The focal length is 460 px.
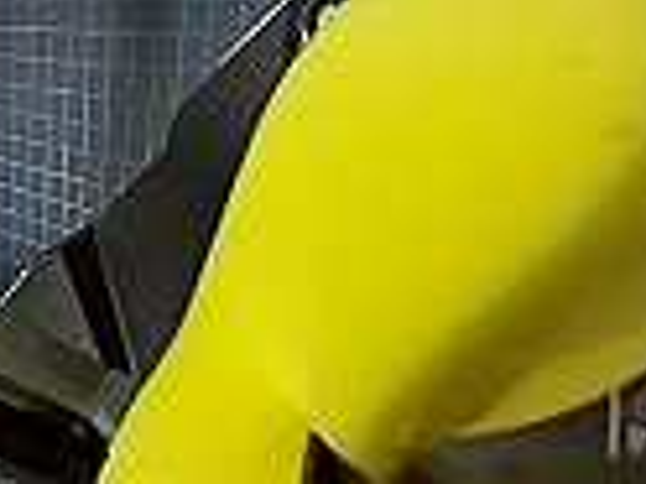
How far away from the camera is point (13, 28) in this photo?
32.39 inches

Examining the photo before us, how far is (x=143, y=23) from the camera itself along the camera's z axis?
69.8 cm

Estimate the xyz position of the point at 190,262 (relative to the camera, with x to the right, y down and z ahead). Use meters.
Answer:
(-0.122, 0.019, 0.406)

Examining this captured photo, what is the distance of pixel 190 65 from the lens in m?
0.675

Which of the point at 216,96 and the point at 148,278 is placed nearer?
the point at 216,96

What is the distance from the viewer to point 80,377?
24.9 cm

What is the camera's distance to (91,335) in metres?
0.443

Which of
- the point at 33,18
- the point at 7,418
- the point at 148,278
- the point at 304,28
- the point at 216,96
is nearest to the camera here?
the point at 7,418

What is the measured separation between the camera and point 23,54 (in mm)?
822

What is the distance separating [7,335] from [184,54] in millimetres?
560

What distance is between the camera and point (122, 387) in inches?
10.44

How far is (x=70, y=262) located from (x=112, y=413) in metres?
0.267

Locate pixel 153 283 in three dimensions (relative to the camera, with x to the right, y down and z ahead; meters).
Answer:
(-0.169, 0.042, 0.438)

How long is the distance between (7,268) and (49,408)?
35.10 inches

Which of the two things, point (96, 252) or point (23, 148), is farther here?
point (23, 148)

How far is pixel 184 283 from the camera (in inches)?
16.26

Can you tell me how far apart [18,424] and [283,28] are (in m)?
0.298
